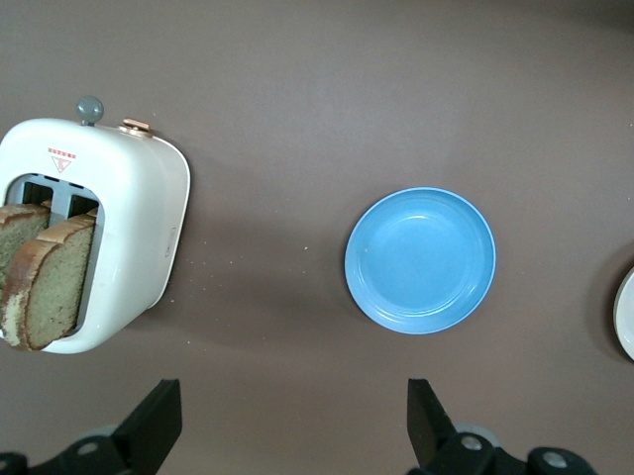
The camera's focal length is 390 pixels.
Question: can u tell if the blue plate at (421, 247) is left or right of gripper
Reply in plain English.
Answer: For the blue plate at (421, 247), it's right.

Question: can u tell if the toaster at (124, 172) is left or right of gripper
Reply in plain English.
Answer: For the toaster at (124, 172), it's left.

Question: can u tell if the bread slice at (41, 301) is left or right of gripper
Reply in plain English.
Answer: For the bread slice at (41, 301), it's left.

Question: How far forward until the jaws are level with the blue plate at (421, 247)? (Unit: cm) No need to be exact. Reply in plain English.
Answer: 36 centimeters along the approach axis.

